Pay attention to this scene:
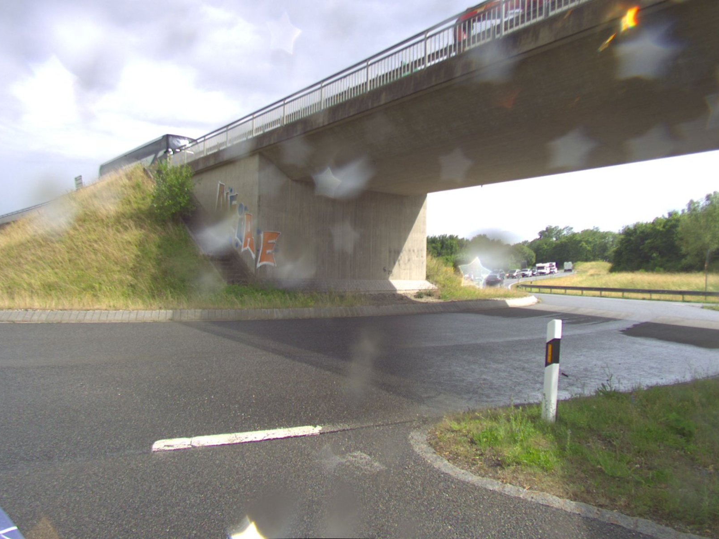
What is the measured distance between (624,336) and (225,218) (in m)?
15.6

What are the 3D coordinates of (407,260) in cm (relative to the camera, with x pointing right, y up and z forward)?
(262, 45, 2481)

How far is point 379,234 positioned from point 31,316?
15.8 metres

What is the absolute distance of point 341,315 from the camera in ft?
42.8

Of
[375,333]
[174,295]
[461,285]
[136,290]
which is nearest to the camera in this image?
[375,333]

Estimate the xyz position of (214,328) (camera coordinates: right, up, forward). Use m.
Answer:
(-3.42, -1.34, 10.34)

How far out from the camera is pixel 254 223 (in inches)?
718

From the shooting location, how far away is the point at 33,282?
48.1 feet

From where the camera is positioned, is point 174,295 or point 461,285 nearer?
point 174,295

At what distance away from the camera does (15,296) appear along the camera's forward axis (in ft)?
38.4

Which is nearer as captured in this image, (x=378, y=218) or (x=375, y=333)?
(x=375, y=333)

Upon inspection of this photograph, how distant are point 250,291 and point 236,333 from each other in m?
6.85

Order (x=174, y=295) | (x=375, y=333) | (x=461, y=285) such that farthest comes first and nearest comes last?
(x=461, y=285) → (x=174, y=295) → (x=375, y=333)

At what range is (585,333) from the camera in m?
11.1

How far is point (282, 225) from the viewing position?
1899 cm

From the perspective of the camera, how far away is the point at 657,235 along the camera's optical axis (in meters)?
80.5

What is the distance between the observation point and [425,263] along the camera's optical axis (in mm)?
25997

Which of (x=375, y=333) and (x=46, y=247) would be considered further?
(x=46, y=247)

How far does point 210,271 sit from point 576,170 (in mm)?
15157

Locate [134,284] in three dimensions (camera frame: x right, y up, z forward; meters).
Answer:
(-7.80, -0.51, 14.99)

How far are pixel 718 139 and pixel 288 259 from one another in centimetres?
1524

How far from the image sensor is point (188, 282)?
627 inches

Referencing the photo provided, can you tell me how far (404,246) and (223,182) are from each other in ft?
33.3
